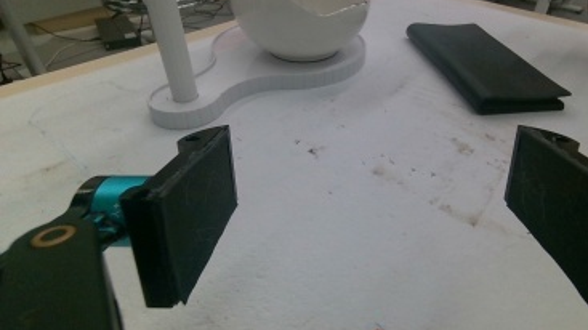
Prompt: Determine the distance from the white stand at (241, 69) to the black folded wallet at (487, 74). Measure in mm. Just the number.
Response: 236

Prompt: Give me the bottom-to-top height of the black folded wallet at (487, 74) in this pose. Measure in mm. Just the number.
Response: 20

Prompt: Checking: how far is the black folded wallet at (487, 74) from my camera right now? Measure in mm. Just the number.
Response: 333

